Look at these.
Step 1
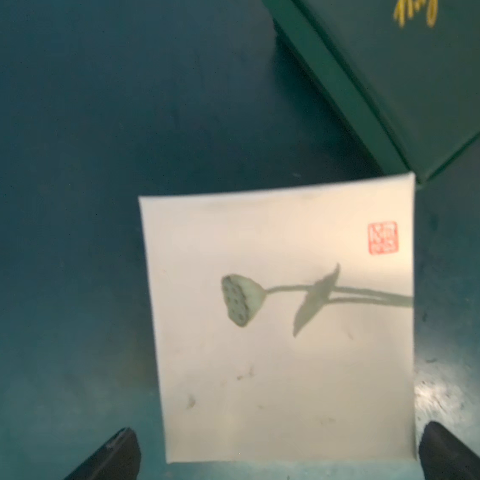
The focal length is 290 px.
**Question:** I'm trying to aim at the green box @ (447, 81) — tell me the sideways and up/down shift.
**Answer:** right: 50 mm / up: 95 mm

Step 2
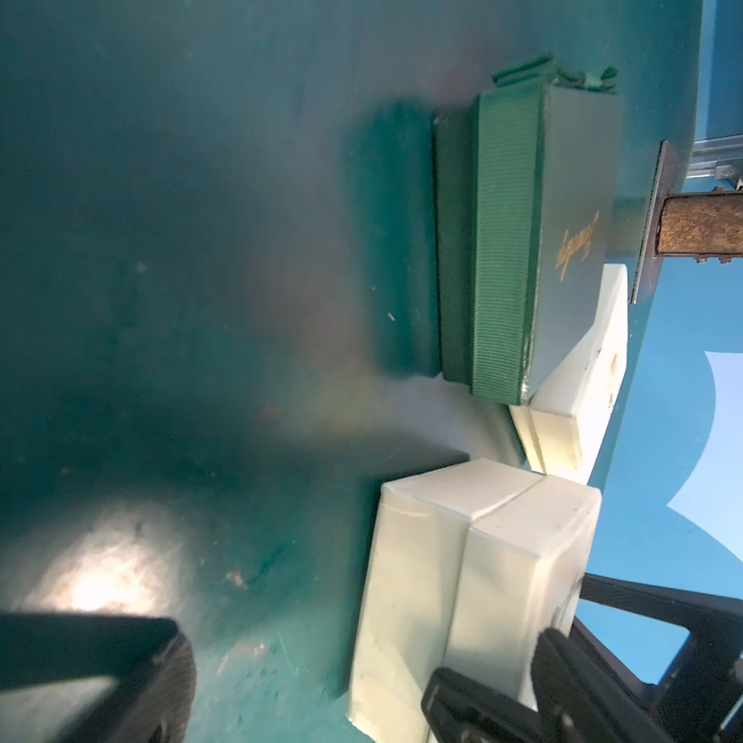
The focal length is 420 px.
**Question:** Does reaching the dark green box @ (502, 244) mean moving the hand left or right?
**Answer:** right

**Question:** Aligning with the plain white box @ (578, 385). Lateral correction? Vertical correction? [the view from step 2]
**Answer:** right: 99 mm / up: 5 mm

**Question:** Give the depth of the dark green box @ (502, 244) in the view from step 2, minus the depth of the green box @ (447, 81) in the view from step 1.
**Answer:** 39 mm

